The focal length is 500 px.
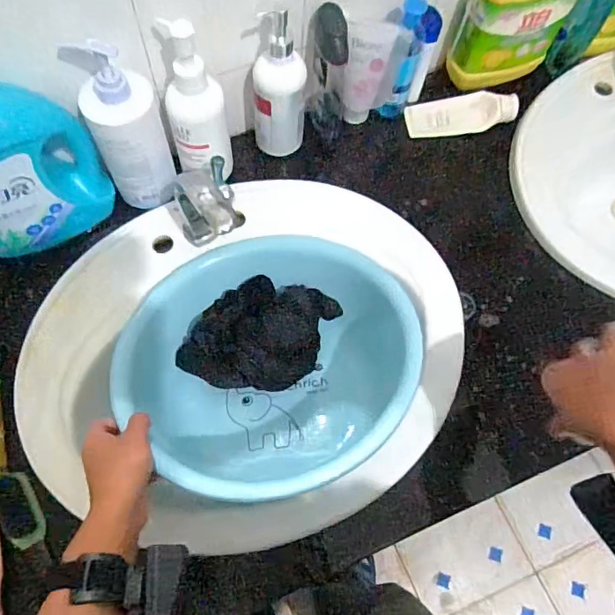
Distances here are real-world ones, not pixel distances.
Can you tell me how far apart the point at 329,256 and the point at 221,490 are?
0.320m

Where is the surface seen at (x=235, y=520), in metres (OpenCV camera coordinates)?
(-0.078, 0.230, 0.527)

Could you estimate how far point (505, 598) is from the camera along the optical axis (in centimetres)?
122.8

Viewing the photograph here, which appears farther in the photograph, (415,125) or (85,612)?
(415,125)

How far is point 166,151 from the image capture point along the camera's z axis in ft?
2.097

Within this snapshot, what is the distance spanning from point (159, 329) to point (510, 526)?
1.099 m

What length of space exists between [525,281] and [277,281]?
33.2 centimetres

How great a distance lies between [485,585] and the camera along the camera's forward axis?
1233mm

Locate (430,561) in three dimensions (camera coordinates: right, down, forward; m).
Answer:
(0.306, 0.635, 1.238)

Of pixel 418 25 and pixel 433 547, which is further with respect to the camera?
pixel 433 547

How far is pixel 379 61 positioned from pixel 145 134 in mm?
319

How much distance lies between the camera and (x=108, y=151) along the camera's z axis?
1.898 ft

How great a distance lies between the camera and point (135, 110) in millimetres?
555

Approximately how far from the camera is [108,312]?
2.033 ft

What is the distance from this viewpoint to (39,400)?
55.3 centimetres

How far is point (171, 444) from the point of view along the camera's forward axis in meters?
0.577

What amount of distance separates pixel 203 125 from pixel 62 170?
17.5 centimetres

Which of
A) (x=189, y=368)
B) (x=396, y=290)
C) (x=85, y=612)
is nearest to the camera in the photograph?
(x=85, y=612)

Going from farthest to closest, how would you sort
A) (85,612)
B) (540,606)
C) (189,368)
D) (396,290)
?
1. (540,606)
2. (189,368)
3. (396,290)
4. (85,612)

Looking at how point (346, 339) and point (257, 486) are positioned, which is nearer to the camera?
point (257, 486)

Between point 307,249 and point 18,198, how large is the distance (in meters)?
0.344

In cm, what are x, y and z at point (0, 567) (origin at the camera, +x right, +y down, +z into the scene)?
(-31.8, 27.0, 49.2)

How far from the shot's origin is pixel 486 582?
1.234 metres
